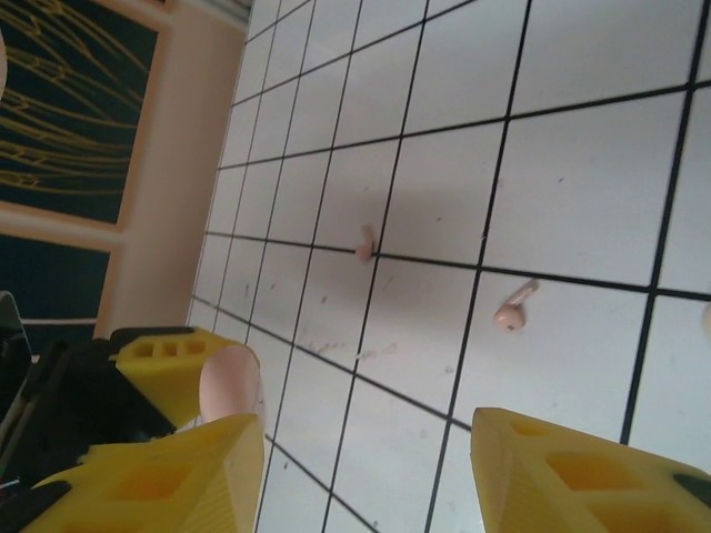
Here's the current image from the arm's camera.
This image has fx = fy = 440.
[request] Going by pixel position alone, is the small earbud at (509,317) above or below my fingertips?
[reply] above
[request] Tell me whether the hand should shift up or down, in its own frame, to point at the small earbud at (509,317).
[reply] down
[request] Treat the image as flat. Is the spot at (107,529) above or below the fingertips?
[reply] below
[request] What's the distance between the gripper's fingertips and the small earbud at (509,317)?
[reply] around 184 millimeters
